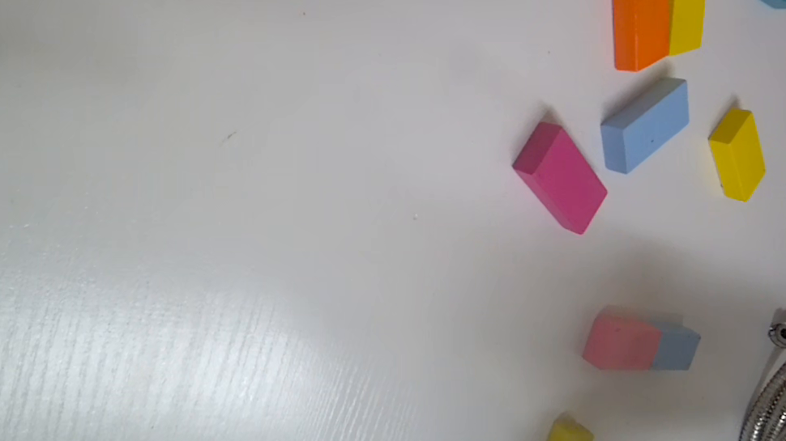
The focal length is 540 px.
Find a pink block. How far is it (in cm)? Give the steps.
Position in the image: (552, 163)
Edge pixels: (537, 197), (585, 158)
Apparent span = sqrt((585 - 537)^2 + (197 - 158)^2) = 62 px
True span: about 3.4 cm
Depth = focal length * true span / apparent span = 540 * 3.4 / 62 = 29.6 cm
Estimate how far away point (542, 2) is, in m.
0.263
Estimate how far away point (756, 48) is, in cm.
37.8
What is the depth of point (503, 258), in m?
0.294
